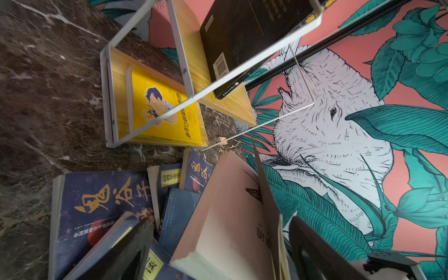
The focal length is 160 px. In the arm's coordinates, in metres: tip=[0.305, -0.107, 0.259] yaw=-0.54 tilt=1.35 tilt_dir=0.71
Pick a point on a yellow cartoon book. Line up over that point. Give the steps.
Yellow cartoon book: pixel (158, 102)
Spot straight below the gripper: (66, 257)
Error right in the picture ≈ 0.024 m
Error up in the picture ≈ 0.279 m
Picture right, in the arm's axes = (cos(yaw), sin(yaw)) = (cos(-0.54), sin(-0.54)) = (0.858, -0.514)
Picture up, in the arm's axes = (-sin(yaw), cos(yaw)) = (0.514, 0.858)
Move = error right * picture right + error up * picture up = 0.024 * (0.858, -0.514) + 0.279 * (0.514, 0.858) = (0.164, 0.227) m
New position = tip + move = (0.305, -0.107) + (0.164, 0.227) = (0.469, 0.120) m
Distance to move = sqrt(0.164^2 + 0.227^2) = 0.280 m
Lined up already (within 0.02 m)? 0.280 >= 0.02, so no
